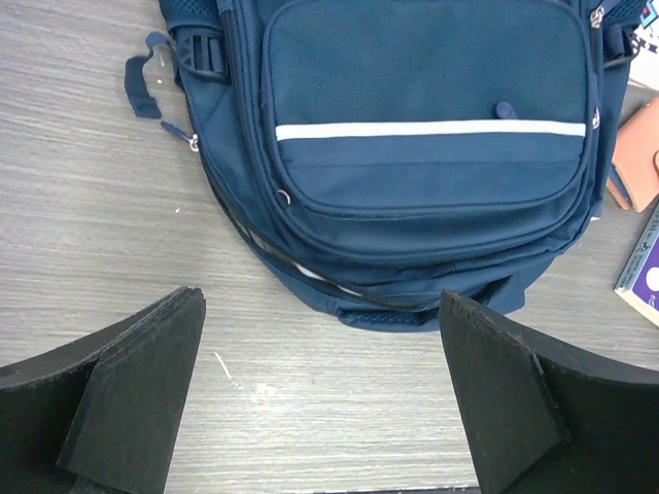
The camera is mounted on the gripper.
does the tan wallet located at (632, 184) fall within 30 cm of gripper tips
no
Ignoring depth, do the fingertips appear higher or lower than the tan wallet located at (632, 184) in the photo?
lower
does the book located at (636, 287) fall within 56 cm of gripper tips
yes
